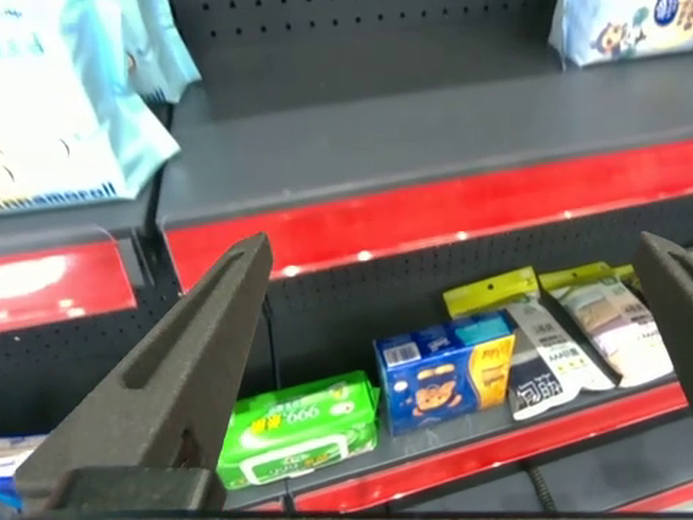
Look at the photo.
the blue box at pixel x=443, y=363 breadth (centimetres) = 15.9
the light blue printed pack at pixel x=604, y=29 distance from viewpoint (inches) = 16.8
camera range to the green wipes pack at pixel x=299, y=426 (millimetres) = 521
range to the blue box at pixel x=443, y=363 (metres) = 0.541
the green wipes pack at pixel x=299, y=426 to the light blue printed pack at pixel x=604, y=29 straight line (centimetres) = 49.7
